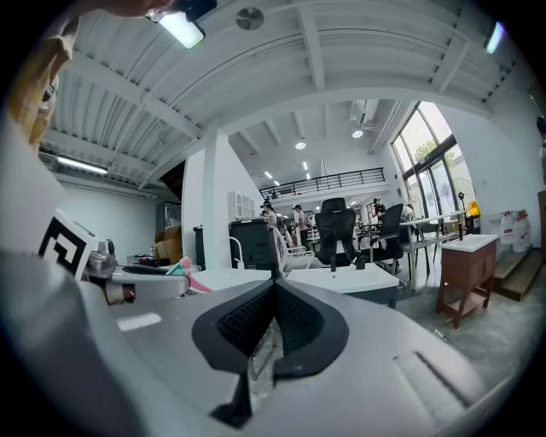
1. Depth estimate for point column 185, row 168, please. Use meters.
2.007
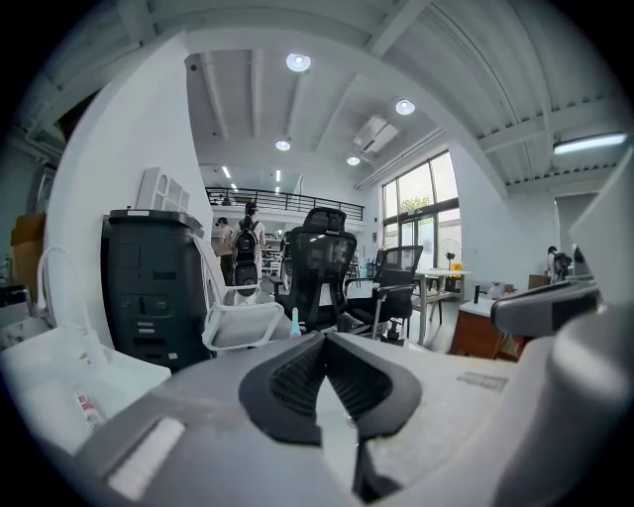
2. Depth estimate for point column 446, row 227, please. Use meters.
3.436
